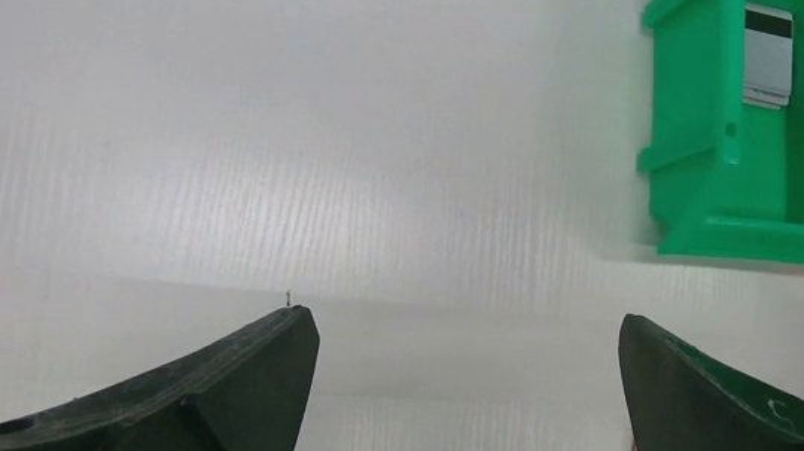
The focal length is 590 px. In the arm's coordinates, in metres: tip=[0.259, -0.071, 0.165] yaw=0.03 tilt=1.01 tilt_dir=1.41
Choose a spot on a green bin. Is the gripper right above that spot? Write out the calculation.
Green bin: pixel (792, 183)
Going straight down, the gripper lands at: (389, 315)
Error right in the picture ~ 0.251 m
Error up in the picture ~ 0.085 m
Picture right, in the arm's axes = (cos(yaw), sin(yaw)) = (cos(0.03), sin(0.03)) = (1.000, 0.030)
Picture up, in the arm's axes = (-sin(yaw), cos(yaw)) = (-0.030, 1.000)
Move = error right * picture right + error up * picture up = 0.251 * (1.000, 0.030) + 0.085 * (-0.030, 1.000) = (0.248, 0.093) m
Goal = tip + move = (0.259, -0.071) + (0.248, 0.093) = (0.507, 0.022) m
Length of the move = sqrt(0.248**2 + 0.093**2) = 0.265 m
Lined up (within 0.02 m)? 0.265 >= 0.02, so no
